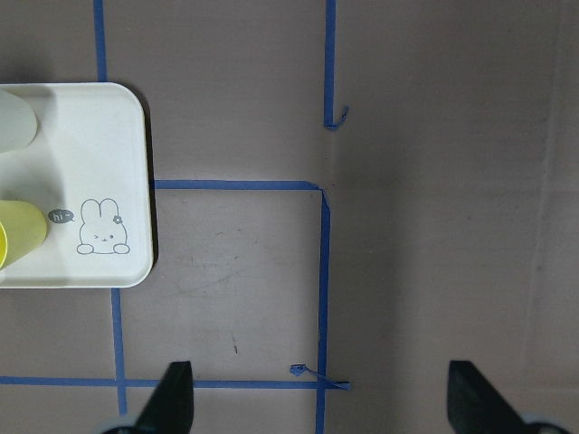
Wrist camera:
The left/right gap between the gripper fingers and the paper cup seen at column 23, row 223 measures 284 millimeters to the left.
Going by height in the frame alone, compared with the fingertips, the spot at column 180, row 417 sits lower.
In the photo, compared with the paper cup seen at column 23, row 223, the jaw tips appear lower.
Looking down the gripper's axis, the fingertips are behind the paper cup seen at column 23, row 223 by 261 millimeters.
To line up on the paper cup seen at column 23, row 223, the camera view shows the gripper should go up.
